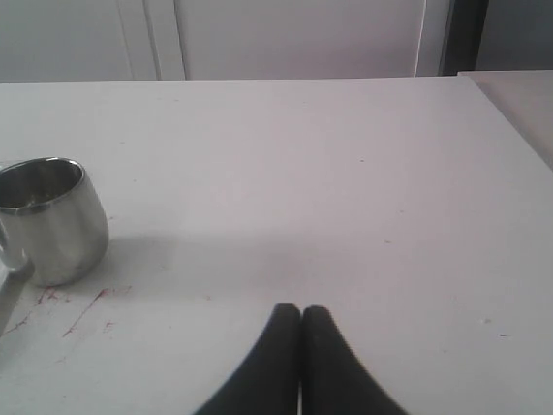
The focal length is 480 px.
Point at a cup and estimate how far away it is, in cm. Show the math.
Pixel: (49, 222)
Endpoints: (50, 158), (50, 285)
Apparent size = 285 - 158 = 127 px
Physical size: about 9.7 cm
Depth = focal length * physical size / apparent size = 480 * 9.7 / 127 = 36.7 cm
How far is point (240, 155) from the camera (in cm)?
54.7
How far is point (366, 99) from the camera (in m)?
0.673
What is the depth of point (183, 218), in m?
0.449
